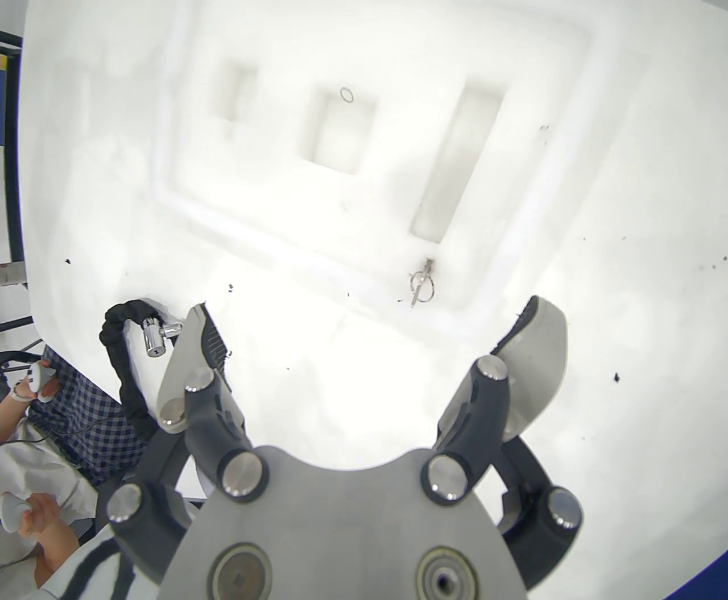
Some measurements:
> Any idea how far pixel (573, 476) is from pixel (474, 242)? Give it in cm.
23 cm
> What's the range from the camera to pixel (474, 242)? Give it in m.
0.17 m
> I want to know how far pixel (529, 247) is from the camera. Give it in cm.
19 cm
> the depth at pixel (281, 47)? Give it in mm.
188 mm
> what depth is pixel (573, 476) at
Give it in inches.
8 in
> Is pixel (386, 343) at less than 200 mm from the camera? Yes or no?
no
